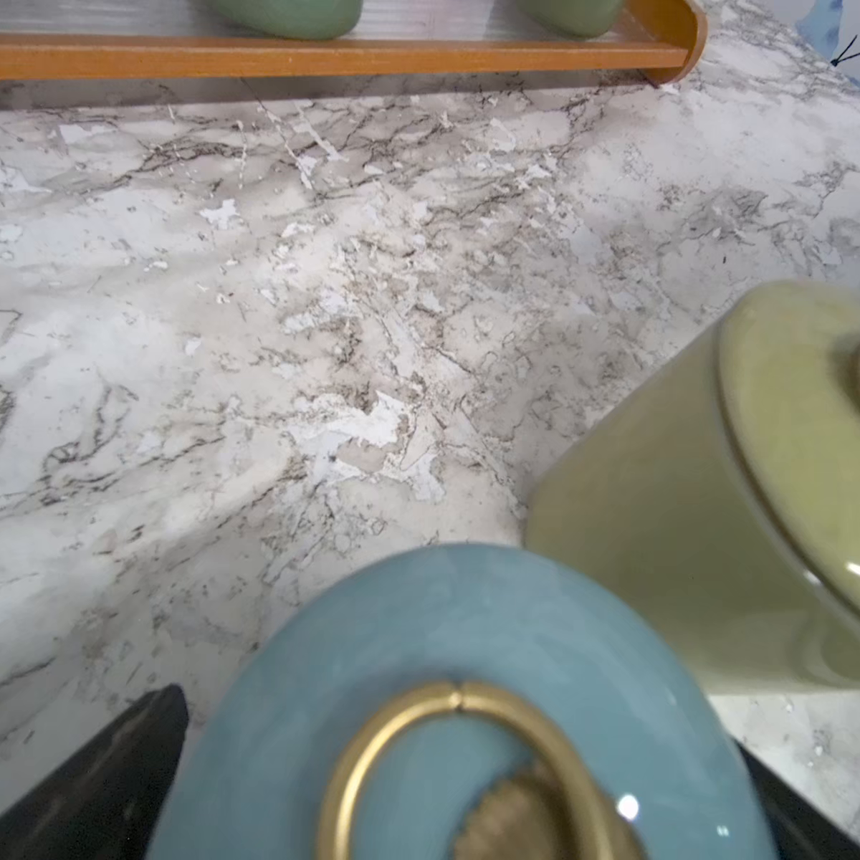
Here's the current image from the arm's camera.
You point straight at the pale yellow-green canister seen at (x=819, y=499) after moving 6 centimeters right and 5 centimeters up.
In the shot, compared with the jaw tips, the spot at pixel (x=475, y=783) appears lower.
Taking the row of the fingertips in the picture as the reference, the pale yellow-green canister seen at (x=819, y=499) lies above it.
